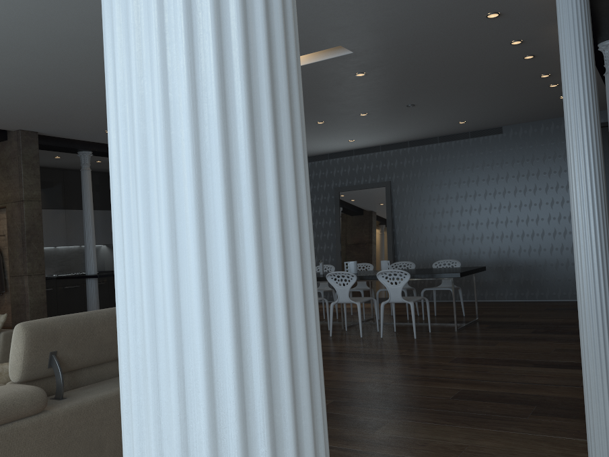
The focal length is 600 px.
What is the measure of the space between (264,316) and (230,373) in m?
0.05

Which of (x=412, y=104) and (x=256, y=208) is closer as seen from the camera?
(x=256, y=208)

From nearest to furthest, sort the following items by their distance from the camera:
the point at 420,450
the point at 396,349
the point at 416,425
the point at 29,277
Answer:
the point at 420,450 < the point at 416,425 < the point at 396,349 < the point at 29,277

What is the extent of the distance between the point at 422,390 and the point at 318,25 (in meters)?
3.06

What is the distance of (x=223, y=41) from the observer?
1.48ft

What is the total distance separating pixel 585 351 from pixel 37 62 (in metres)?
4.96

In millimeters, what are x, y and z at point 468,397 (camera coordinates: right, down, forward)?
(1200, 1240, 4401)

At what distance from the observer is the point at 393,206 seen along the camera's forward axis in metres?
11.3

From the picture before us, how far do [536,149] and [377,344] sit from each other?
513 centimetres

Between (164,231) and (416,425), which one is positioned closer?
(164,231)

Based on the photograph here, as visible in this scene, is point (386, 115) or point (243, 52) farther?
point (386, 115)

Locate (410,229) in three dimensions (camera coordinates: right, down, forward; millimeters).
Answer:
(1982, 25, 11153)

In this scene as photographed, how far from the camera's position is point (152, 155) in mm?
452

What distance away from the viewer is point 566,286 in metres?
9.78

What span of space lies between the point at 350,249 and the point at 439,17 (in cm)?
706

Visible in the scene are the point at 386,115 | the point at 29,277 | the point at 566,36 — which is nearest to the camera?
the point at 566,36

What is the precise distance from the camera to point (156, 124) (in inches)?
17.6

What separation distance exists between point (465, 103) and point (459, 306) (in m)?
3.48

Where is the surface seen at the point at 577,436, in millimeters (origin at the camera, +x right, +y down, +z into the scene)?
(1561, 1191, 3440)

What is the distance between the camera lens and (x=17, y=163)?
8.05m

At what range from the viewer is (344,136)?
10.2 m

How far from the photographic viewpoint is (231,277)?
1.45ft

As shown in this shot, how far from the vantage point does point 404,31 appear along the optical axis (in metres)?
5.21
